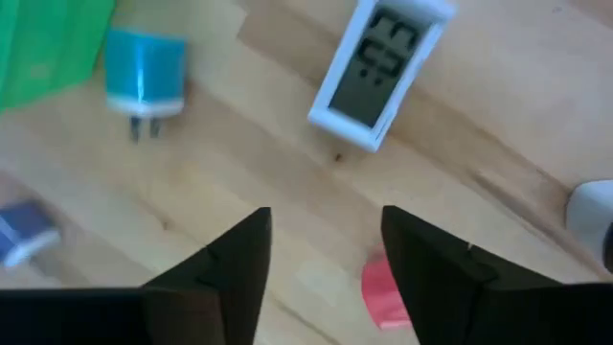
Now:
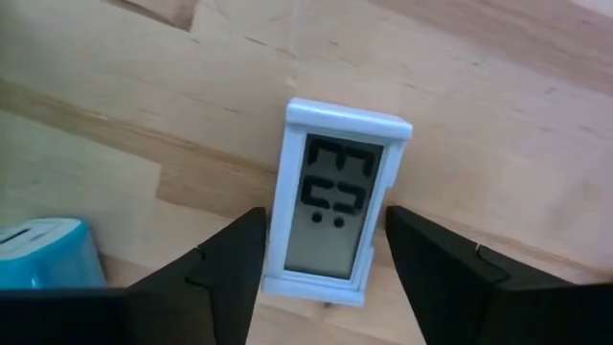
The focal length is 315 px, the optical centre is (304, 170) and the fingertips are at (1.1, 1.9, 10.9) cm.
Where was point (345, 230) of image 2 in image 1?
[381, 89]
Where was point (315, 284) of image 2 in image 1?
[347, 122]
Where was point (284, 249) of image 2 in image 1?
[333, 91]
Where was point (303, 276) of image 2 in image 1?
[340, 114]
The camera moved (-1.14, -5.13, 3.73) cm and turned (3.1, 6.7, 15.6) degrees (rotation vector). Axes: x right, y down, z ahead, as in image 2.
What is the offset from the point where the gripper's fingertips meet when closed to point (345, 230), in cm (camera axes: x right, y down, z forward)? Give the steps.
Same point in image 1: (381, 89)
Lens distortion: small
Corrected for the turn = (381, 89) rotated by (-3.1, -6.7, -15.6) degrees = (321, 96)
Disparity in y = 96 - 230 = -134 px
Pixels from centre = 96 - 170 = -74 px
Depth = (focal length * move down - pixels from centre * move ahead) / disparity = (315 * (-5.13) - (-74) * 3.73) / (-134) = (-1615.95 - (-276.02)) / (-134) = -1339.93 / (-134) = 10.0 cm
Right of the camera = (x - centre x) * depth / focal length = (345 - 304) * 10.0 / 315 = 1.3 cm
Down from the camera = (y - centre y) * depth / focal length = (230 - 170) * 10.0 / 315 = 1.9 cm
From the fingertips = (right, down, depth) - fingertips = (1.3, 1.9, 10.0) - (1.1, 1.9, 10.9) = (0.2, 0.0, -0.9) cm
Between the fingers? yes
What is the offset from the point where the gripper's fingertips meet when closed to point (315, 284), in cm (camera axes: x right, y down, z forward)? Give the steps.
Same point in image 1: (347, 122)
Lens distortion: small
Corrected for the turn = (347, 122) rotated by (-3.1, -6.7, -15.6) degrees = (298, 135)
Disparity in y = 135 - 284 = -149 px
Pixels from centre = 135 - 170 = -35 px
Depth = (focal length * move down - pixels from centre * move ahead) / disparity = (315 * (-5.13) - (-35) * 3.73) / (-149) = (-1615.95 - (-130.55)) / (-149) = -1485.4 / (-149) = 10.0 cm
Right of the camera = (x - centre x) * depth / focal length = (315 - 304) * 10.0 / 315 = 0.3 cm
Down from the camera = (y - centre y) * depth / focal length = (284 - 170) * 10.0 / 315 = 3.6 cm
From the fingertips = (right, down, depth) - fingertips = (0.3, 3.6, 10.0) - (1.1, 1.9, 10.9) = (-0.8, 1.7, -0.9) cm
Between the fingers? maybe
